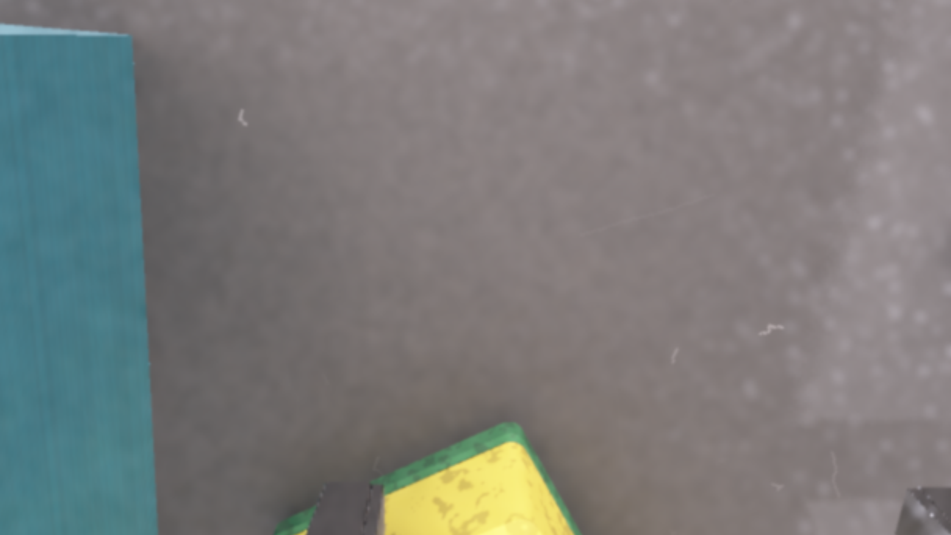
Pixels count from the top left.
To point my fingers straight at the spot at pixel (x=631, y=154), up or down in my image?
Answer: I'd say up.
To point my fingers straight at the spot at pixel (x=884, y=94), up or down in my image?
Answer: I'd say up.
To point my fingers straight at the spot at pixel (x=165, y=141), up or down in my image?
Answer: I'd say up.
Is the spot at pixel (x=165, y=141) leftwards compared to the claw?
Answer: yes
Along the gripper's pointing direction, how far is the fingertip plane from the spot at pixel (x=165, y=141) (inches)?
Answer: 1.1 inches ahead.
From the fingertips, how far forward (along the gripper axis) is the spot at pixel (x=631, y=154) (inches)?
Answer: The spot at pixel (x=631, y=154) is 1.0 inches ahead.
